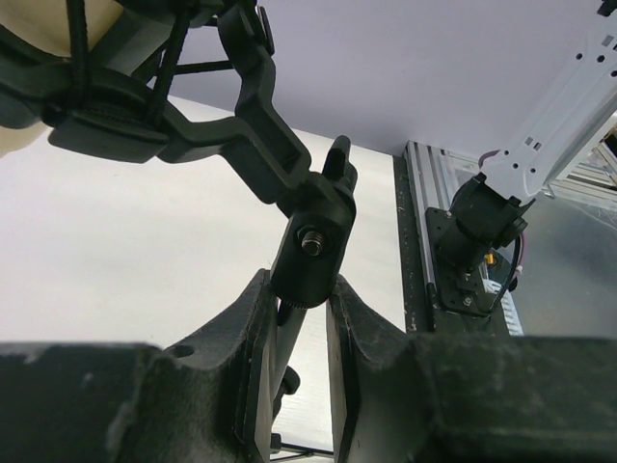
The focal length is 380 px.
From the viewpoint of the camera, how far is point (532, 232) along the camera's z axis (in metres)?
0.659

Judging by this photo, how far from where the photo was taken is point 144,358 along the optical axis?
3.7 cm

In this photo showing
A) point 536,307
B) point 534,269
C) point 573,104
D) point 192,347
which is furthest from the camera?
point 534,269

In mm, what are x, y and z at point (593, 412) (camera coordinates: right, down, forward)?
(23, 15, 31)

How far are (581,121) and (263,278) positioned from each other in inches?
15.48

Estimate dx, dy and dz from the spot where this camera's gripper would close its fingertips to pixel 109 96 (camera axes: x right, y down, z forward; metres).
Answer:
(-0.047, -0.052, -0.055)

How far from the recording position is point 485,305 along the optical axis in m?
0.504

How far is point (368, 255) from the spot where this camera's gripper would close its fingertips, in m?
0.393

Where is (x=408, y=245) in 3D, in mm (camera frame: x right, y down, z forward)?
(150, 18, 574)

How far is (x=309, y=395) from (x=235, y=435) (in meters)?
0.335

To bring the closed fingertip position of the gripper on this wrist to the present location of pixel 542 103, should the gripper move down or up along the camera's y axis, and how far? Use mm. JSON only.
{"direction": "up", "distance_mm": 153}

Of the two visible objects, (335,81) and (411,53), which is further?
(335,81)

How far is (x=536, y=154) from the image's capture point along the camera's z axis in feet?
1.321

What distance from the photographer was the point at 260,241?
502mm

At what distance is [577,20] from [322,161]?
0.469 metres

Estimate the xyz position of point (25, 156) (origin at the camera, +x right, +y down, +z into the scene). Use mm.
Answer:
(-383, -104, 505)

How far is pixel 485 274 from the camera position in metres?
0.560

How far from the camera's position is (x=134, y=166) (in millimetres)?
542

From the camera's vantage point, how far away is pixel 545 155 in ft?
1.311

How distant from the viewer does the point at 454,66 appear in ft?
2.202

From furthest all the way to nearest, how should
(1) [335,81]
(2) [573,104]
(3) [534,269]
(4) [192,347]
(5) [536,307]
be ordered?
1. (1) [335,81]
2. (3) [534,269]
3. (5) [536,307]
4. (2) [573,104]
5. (4) [192,347]

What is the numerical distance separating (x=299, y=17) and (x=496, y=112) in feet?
1.339

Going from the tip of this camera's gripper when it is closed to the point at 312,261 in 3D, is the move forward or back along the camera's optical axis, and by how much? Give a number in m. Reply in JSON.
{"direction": "back", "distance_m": 0.033}

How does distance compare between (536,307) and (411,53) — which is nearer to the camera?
(536,307)

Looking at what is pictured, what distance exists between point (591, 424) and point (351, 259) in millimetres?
490

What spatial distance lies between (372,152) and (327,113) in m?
0.128
